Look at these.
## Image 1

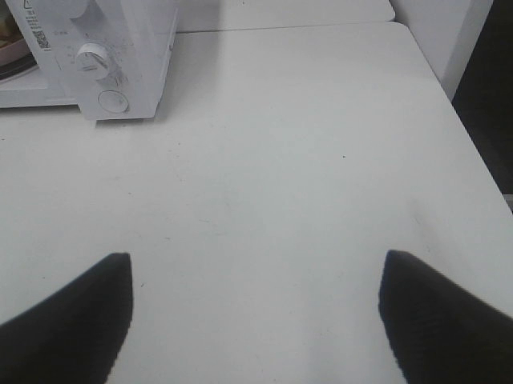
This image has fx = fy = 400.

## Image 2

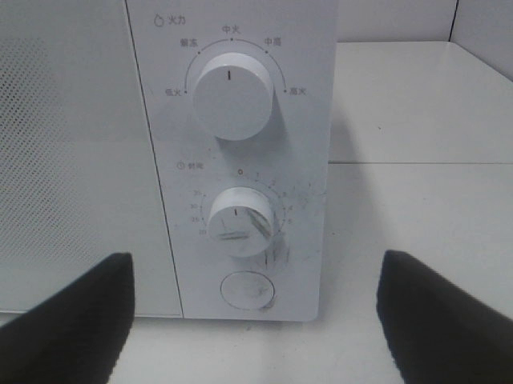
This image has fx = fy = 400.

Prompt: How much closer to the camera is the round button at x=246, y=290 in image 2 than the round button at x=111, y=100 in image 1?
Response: 24.1 cm

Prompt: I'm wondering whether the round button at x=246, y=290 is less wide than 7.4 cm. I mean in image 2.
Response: yes

